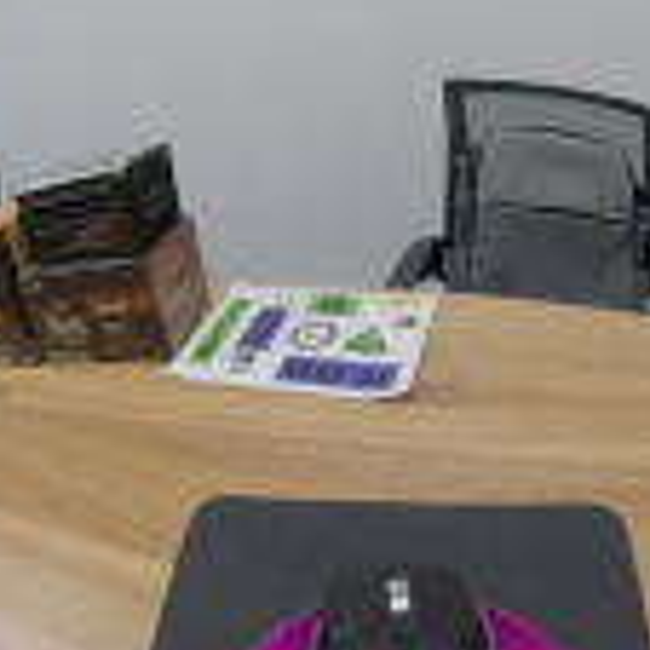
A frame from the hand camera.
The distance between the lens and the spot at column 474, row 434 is 31.5 cm.
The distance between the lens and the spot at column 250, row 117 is 150.7 cm.
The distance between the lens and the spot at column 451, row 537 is 25.0 cm.
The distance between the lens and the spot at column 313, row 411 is 35.0 cm.
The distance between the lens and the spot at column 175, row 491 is 30.3 cm.
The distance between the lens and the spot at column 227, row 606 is 23.0 cm.
